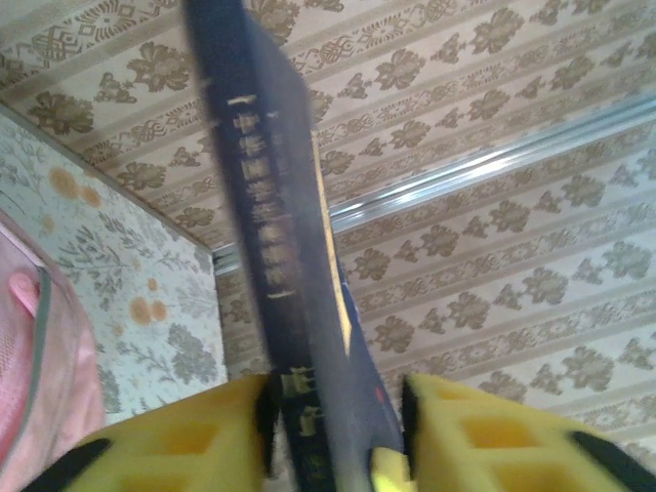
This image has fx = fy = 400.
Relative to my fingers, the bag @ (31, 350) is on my left.
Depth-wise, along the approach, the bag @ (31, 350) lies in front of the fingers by 11.5 centimeters.
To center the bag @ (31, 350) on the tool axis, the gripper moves 18.1 centimeters left and 8.6 centimeters down.
